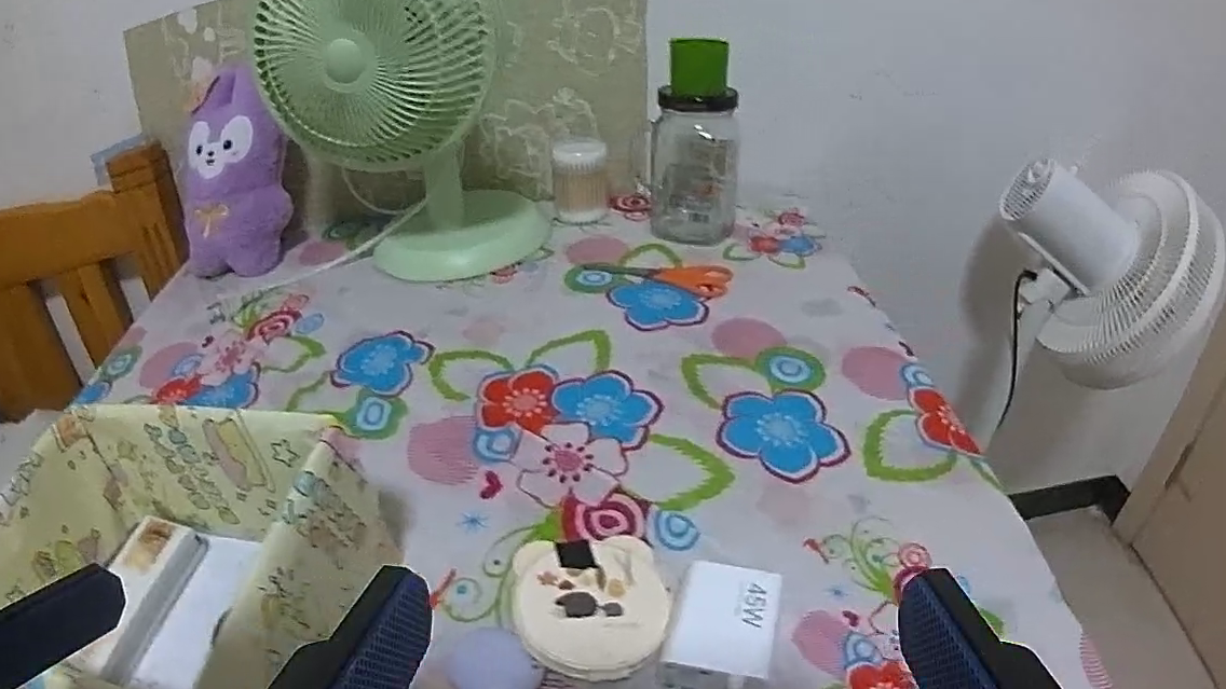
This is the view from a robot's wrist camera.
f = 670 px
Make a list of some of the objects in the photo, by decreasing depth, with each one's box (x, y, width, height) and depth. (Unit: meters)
- cotton swab container: [551, 138, 58, 86], 0.608 m
- white fan: [1000, 159, 225, 237], 0.591 m
- glass jar: [649, 87, 90, 159], 0.551 m
- orange scissors: [602, 265, 131, 35], 0.547 m
- purple plush toy: [183, 64, 109, 213], 0.536 m

